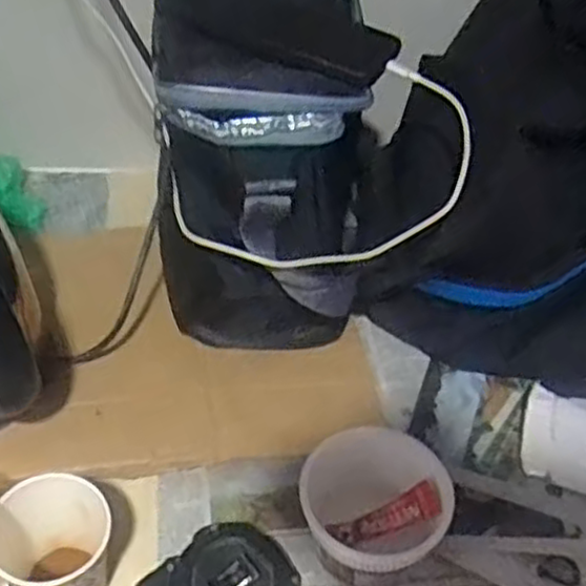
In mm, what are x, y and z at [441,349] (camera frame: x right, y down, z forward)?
(126, 48, 658)

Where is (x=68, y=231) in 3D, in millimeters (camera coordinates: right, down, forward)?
(-220, -60, 745)

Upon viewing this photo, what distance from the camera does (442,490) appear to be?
1.589 ft

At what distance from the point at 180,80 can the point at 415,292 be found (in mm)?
280

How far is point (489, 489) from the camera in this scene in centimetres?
55.5

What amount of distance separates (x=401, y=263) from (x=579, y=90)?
18.5 cm

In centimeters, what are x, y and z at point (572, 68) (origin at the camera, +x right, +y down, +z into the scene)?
(21.2, -16.9, 60.3)

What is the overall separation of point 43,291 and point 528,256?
0.41 meters

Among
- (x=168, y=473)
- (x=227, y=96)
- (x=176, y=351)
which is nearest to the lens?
(x=227, y=96)

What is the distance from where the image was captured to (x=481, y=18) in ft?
2.08

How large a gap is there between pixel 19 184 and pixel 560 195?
502mm

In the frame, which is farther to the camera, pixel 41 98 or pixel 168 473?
pixel 41 98

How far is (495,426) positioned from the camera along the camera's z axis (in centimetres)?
60.2

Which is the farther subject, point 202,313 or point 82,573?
point 202,313

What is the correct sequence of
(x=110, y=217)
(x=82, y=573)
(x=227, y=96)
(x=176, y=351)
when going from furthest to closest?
(x=110, y=217) → (x=176, y=351) → (x=227, y=96) → (x=82, y=573)

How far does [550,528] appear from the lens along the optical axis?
0.54 metres

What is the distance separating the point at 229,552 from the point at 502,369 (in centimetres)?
28.8

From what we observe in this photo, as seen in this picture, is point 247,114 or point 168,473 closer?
point 247,114

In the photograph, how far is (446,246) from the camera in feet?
2.09

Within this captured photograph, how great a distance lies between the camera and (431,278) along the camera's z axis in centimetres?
64.7

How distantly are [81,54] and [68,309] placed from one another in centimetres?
28.0

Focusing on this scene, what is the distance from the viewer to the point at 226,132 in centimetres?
47.6

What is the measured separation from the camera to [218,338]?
2.079 feet
